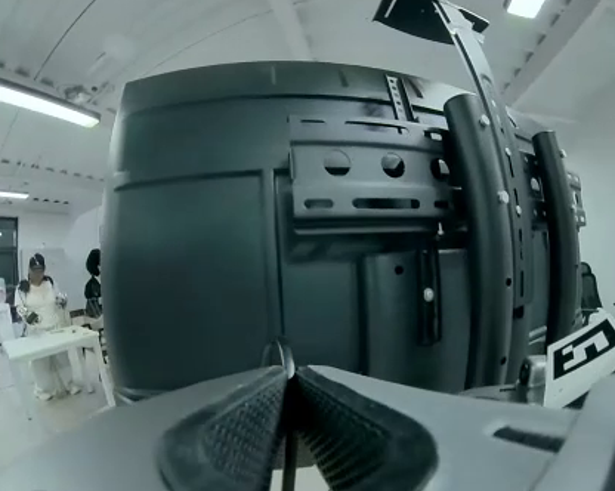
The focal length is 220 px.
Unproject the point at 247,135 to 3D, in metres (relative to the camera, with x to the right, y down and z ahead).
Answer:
(-0.087, -0.165, 0.310)

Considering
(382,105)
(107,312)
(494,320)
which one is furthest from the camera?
(382,105)

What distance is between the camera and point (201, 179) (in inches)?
11.51

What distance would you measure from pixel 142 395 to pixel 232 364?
160 millimetres

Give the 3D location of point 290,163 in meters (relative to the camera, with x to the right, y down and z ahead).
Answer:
(-0.017, -0.086, 0.226)

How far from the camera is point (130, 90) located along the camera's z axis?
1.010 feet

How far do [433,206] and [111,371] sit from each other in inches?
20.30

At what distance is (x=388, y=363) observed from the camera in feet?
0.89

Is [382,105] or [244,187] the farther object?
[382,105]

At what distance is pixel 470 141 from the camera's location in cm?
21.7

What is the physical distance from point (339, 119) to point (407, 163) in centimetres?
9.2

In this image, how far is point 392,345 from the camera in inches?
10.83

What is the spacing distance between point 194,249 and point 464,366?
17.32 inches

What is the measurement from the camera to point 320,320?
29.1 centimetres

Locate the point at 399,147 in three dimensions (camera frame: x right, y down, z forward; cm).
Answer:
(10.8, -11.5, 24.5)

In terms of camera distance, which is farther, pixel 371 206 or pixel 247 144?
pixel 247 144

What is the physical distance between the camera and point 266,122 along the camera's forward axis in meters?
0.32

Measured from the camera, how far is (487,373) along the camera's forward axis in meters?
0.20

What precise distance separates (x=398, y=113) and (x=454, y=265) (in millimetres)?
242

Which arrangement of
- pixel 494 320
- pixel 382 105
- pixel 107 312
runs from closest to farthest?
pixel 494 320 → pixel 107 312 → pixel 382 105

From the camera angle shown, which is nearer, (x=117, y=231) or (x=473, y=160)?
(x=473, y=160)

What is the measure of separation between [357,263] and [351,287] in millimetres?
34

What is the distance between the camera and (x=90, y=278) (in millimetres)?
3824
